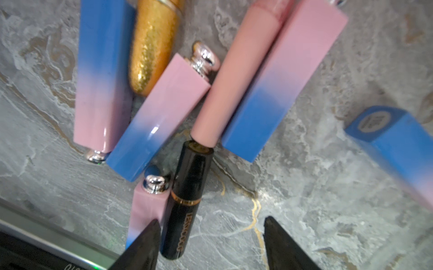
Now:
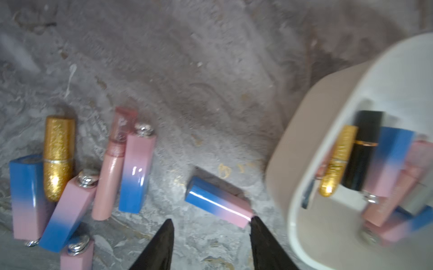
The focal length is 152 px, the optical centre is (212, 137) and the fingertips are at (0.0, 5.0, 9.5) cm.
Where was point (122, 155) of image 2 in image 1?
[281, 17]
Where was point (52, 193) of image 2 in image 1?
[142, 72]
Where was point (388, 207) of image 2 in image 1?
out of view
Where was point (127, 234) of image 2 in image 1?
[221, 184]
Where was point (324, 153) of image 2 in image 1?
out of view
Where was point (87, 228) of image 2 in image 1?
[168, 160]
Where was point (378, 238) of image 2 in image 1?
out of view
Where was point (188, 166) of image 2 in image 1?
[367, 85]
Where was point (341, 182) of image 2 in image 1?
out of view
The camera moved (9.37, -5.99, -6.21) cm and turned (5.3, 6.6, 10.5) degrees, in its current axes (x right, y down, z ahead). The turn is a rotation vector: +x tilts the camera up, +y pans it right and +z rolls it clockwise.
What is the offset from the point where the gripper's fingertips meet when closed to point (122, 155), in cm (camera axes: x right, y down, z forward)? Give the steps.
Same point in image 1: (281, 17)
Lens distortion: small
With the camera's turn undone = (281, 17) rotated by (-5.3, -6.6, -10.5) degrees = (238, 34)
Parallax in y = 34 - 155 = -121 px
Pixels from centre = 34 - 137 = -103 px
Depth = (focal length * move down - pixels from centre * move ahead) / parallax = (152 * (-5.99) - (-103) * (-6.21)) / (-121) = (-910.48 - 639.63) / (-121) = -1550.11 / (-121) = 12.8 cm
Right of the camera = (x - centre x) * depth / focal length = (122 - 212) * 12.8 / 152 = -7.6 cm
Down from the camera = (y - centre y) * depth / focal length = (155 - 137) * 12.8 / 152 = 1.5 cm
Offset = (right, down, depth) - fingertips = (-7.6, 1.5, 12.8) - (0.0, 5.0, 9.5) = (-7.6, -3.5, 3.3) cm
Would closing now pinch that exact spot? no
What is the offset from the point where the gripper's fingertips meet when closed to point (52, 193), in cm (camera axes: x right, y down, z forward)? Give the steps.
Same point in image 1: (142, 72)
Lens distortion: small
With the camera's turn undone = (142, 72) rotated by (-5.3, -6.6, -10.5) degrees = (112, 100)
Parallax in y = 100 - 193 = -93 px
Pixels from centre = 100 - 137 = -37 px
Depth = (focal length * move down - pixels from centre * move ahead) / parallax = (152 * (-5.99) - (-37) * (-6.21)) / (-93) = (-910.48 - 229.77) / (-93) = -1140.25 / (-93) = 12.3 cm
Right of the camera ≈ -13.1 cm
Down from the camera ≈ 4.2 cm
Offset = (right, down, depth) - fingertips = (-13.1, 4.2, 12.3) - (0.0, 5.0, 9.5) = (-13.1, -0.8, 2.8) cm
Would closing now pinch that exact spot? no
